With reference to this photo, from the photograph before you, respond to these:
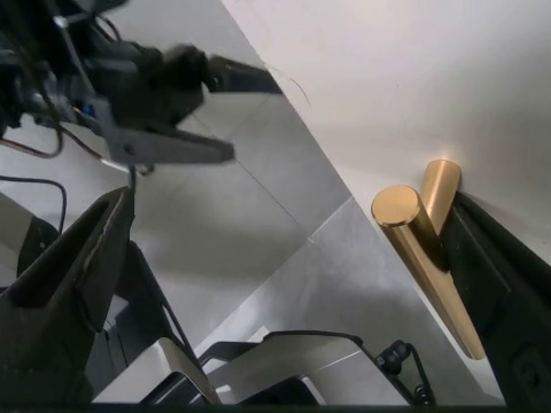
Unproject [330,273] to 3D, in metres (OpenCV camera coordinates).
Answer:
(0.129, 0.160, 0.906)

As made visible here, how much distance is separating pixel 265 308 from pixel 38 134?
63.9 centimetres

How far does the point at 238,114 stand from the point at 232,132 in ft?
0.118

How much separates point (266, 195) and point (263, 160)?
91 mm

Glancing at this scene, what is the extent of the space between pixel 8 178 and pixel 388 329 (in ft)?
2.415

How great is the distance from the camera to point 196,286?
0.867 meters

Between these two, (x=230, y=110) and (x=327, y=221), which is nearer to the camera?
(x=230, y=110)

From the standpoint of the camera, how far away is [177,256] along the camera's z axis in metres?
0.790

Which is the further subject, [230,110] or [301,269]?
[301,269]

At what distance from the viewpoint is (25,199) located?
1.886 ft

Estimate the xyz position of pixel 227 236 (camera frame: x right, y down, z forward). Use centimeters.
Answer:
(-10.5, 6.7, 82.2)

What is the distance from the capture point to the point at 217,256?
2.769 feet

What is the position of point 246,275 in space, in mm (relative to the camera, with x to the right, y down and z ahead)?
(-72, 171, 921)

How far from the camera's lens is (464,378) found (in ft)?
2.194

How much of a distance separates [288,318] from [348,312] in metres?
0.147

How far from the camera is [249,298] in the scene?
3.248ft

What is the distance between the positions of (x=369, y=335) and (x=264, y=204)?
34.8 cm

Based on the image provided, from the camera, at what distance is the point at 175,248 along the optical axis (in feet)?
2.539

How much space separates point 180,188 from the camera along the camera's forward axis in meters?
0.697

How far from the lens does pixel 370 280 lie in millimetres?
847

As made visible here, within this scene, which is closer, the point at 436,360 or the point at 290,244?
the point at 436,360
